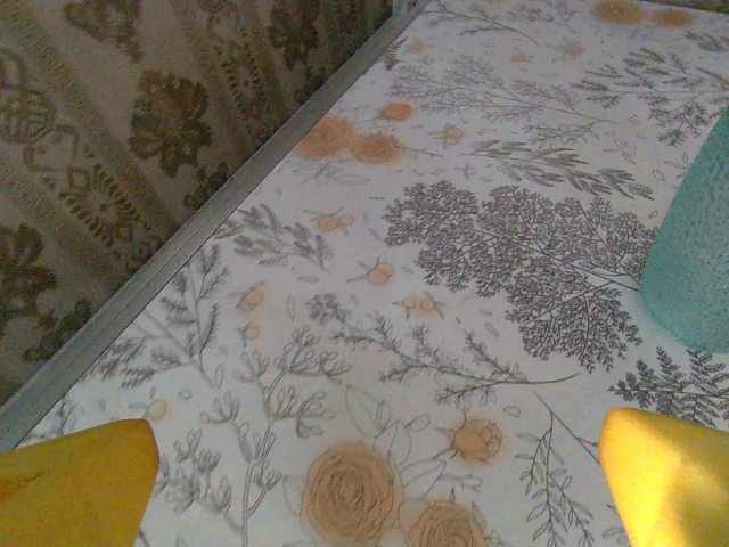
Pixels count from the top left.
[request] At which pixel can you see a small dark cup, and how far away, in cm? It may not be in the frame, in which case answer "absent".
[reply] absent
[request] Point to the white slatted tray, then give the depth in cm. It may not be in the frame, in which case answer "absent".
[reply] absent
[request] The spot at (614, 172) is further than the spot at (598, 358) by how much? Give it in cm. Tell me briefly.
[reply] 6.1cm behind.
